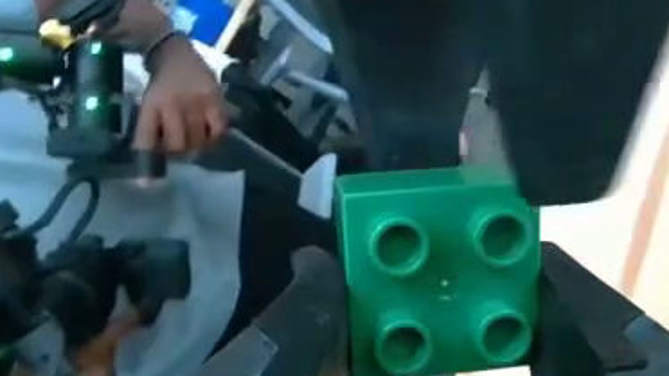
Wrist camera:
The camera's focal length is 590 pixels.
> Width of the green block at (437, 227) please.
30 mm.
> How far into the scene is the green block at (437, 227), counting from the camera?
93 mm.
